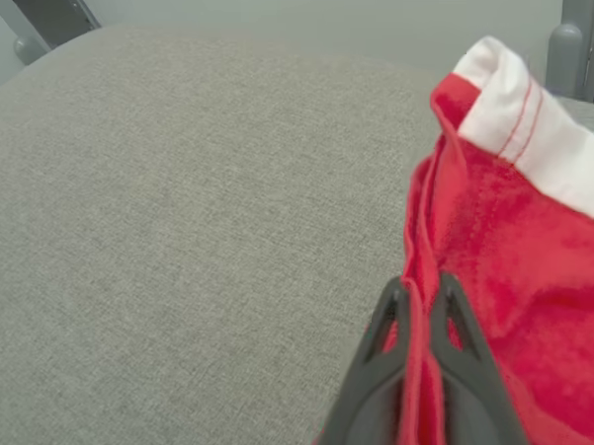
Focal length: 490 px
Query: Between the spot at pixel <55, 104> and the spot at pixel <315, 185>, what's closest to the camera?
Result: spot at pixel <315, 185>
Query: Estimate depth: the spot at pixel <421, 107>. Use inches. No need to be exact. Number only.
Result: 13
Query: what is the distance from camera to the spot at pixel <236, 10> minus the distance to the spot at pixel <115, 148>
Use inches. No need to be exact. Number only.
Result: 20
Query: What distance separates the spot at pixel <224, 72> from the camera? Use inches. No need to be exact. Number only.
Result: 16
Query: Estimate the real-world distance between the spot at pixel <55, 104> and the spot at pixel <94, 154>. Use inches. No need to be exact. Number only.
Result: 4
